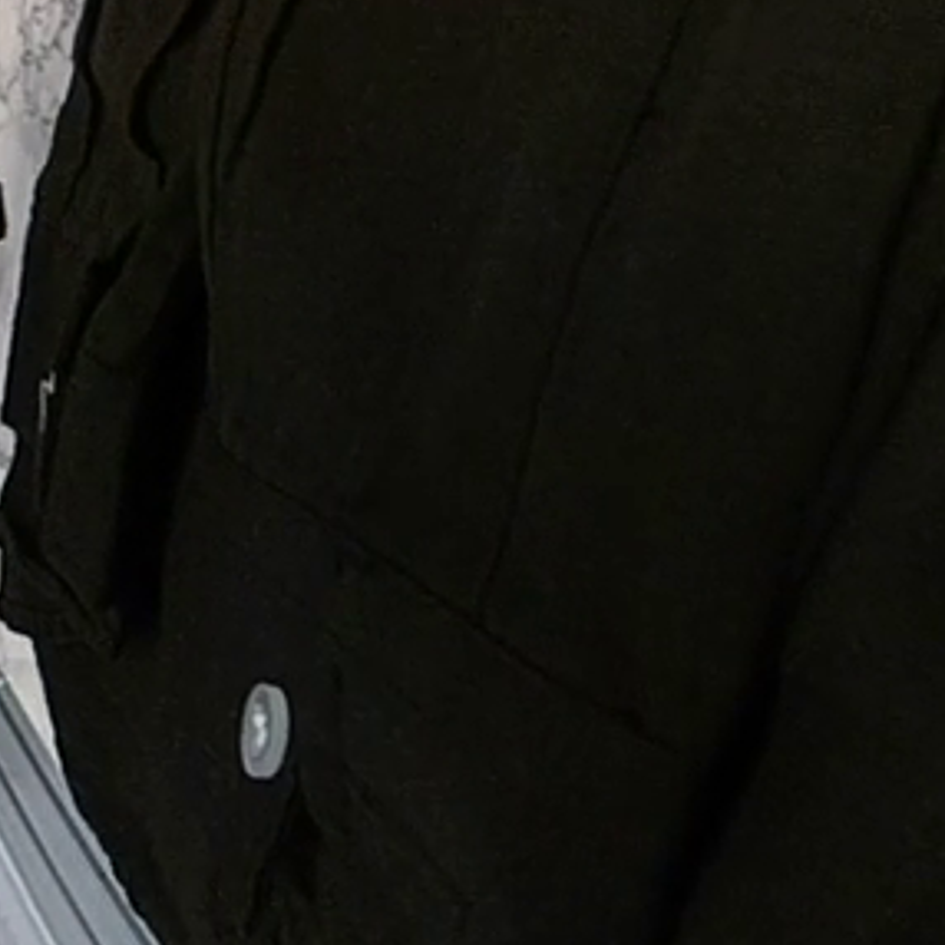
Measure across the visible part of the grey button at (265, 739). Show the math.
Actual size ≈ 1.4 cm
Opposite edges: (265, 685), (265, 778)
Size in pixels = 778 − 685 = 93 px
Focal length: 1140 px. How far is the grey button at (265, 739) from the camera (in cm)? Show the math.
Depth = focal length × actual size ÷ size in pixels = 1140 × 1.4 ÷ 93 = 17.2 cm
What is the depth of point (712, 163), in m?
0.099
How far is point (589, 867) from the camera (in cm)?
11.3
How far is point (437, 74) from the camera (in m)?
0.130
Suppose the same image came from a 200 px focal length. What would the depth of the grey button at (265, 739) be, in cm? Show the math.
Depth = focal length × actual size ÷ size in pixels = 200 × 1.4 ÷ 93 = 3.0 cm
